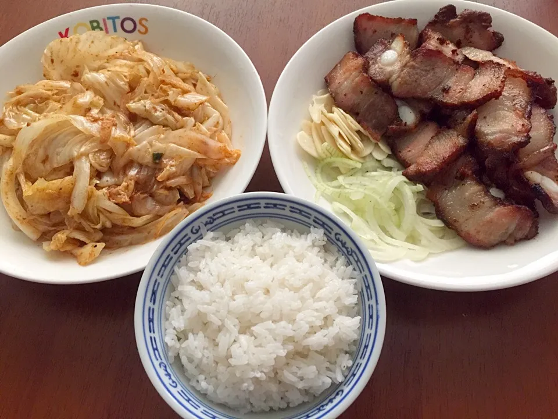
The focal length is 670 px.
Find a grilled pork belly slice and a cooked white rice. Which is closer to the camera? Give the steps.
Grilled pork belly slice: pixel (479, 209), depth ≈ 38.6 cm
Cooked white rice: pixel (263, 316), depth ≈ 32.3 cm
Comparison: 32.3 < 38.6
Closer to the camera: cooked white rice
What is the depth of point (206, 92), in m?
0.429
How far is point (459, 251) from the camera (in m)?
0.392
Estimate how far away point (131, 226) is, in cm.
39.5
